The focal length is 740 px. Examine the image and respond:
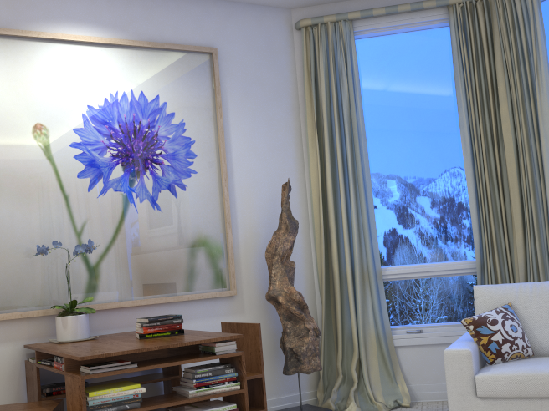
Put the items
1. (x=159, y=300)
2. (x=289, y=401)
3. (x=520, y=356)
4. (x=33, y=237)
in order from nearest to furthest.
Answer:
(x=520, y=356) → (x=33, y=237) → (x=159, y=300) → (x=289, y=401)

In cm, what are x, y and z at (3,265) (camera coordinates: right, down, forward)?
(-133, 30, 363)

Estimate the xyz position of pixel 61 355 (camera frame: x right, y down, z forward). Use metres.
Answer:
(-0.89, 0.63, 3.08)

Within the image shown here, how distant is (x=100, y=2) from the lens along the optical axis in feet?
13.3

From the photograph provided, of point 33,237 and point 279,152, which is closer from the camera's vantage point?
point 33,237

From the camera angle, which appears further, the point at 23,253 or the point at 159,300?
the point at 159,300

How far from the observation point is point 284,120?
463 cm

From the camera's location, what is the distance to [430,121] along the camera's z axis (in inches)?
181

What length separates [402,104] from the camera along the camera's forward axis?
4648 millimetres

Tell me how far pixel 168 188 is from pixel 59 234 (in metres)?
0.67

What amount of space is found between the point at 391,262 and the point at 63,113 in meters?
2.14

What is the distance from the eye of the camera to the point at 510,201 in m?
4.36

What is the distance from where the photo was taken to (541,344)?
354 cm

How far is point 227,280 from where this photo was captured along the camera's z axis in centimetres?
428

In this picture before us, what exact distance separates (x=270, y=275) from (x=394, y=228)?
889 millimetres

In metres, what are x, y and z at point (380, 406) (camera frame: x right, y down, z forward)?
(0.61, 1.17, 4.28)

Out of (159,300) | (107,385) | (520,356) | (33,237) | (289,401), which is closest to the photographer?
(107,385)

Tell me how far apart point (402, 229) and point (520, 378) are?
1.55 m

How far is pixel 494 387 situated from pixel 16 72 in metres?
2.76

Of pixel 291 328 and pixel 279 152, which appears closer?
pixel 291 328

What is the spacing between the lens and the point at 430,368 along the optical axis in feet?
14.6

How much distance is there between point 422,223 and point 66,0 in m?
2.43

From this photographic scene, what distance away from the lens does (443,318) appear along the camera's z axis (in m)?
4.46
